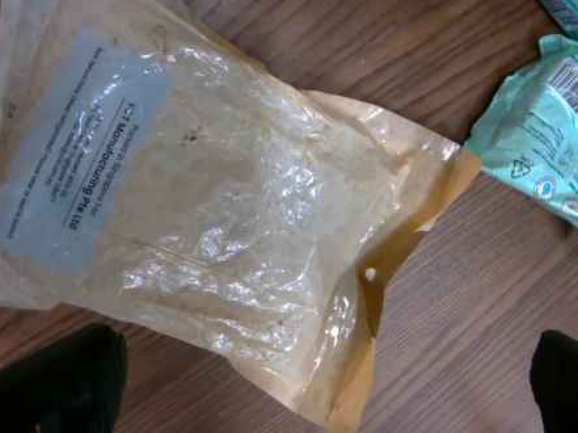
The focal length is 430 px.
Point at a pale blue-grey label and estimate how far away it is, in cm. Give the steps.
Position in the image: (97, 109)
Edges: (28, 255), (126, 49)
Size in the image = √((126 − 28)² + (255 − 49)²) = 228 px
Actual size ≈ 7.8 cm
Depth = focal length × actual size ÷ size in the image = 430 × 7.8 ÷ 228 = 14.7 cm
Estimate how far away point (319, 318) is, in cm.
19.5
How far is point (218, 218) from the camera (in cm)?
16.2
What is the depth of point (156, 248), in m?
0.156
